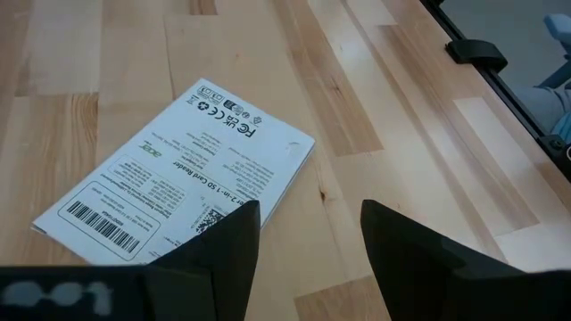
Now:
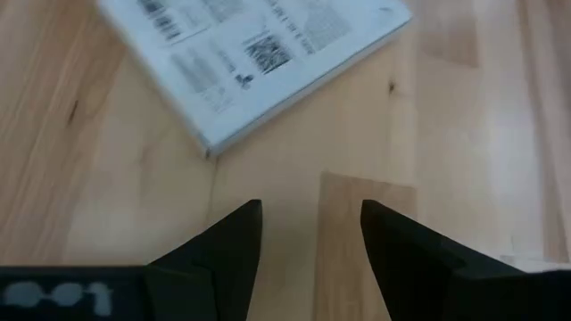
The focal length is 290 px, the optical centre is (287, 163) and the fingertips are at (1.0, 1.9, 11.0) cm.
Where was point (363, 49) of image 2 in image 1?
[290, 180]
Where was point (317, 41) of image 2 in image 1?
[249, 197]
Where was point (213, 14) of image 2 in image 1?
[161, 214]
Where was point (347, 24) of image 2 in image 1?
[268, 170]
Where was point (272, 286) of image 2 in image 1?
out of view
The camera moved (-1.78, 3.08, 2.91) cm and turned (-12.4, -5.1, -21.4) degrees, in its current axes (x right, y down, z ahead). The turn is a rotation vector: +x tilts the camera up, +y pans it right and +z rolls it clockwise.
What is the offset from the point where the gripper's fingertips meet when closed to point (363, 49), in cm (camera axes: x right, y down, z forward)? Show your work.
In image 1: (290, 180)
Lens distortion: small
Without the rotation = (290, 180) rotated by (12.4, 5.1, 21.4) degrees = (321, 123)
Shift in y = 123 - 49 = 74 px
Pixels from centre = 123 - 163 = -40 px
Depth = (focal length * move down - pixels from centre * move ahead) / shift = (290 * 3.08 - (-40) * 2.91) / 74 = (893.2 - (-116.4)) / 74 = 1009.6 / 74 = 13.6 cm
Right of the camera = (x - centre x) * depth / focal length = (363 - 287) * 13.6 / 290 = 3.6 cm
Down from the camera = (y - centre y) * depth / focal length = (49 - 163) * 13.6 / 290 = -5.3 cm
Offset = (right, down, depth) - fingertips = (3.6, -5.3, 13.6) - (1.0, 1.9, 11.0) = (2.6, -7.2, 2.6) cm
Would the fingertips close on that exact spot? no
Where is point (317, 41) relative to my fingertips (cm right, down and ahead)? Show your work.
In image 1: (249, 197)
Lens distortion: small
Without the rotation = (249, 197) rotated by (12.4, 5.1, 21.4) degrees = (276, 124)
Shift in y = 124 - 41 = 83 px
Pixels from centre = 124 - 163 = -39 px
Depth = (focal length * move down - pixels from centre * move ahead) / shift = (290 * 3.08 - (-39) * 2.91) / 83 = (893.2 - (-113.49)) / 83 = 1006.69 / 83 = 12.1 cm
Right of the camera = (x - centre x) * depth / focal length = (317 - 287) * 12.1 / 290 = 1.3 cm
Down from the camera = (y - centre y) * depth / focal length = (41 - 163) * 12.1 / 290 = -5.1 cm
Offset = (right, down, depth) - fingertips = (1.3, -5.1, 12.1) - (1.0, 1.9, 11.0) = (0.3, -7.0, 1.1) cm
Would the fingertips close on that exact spot? no
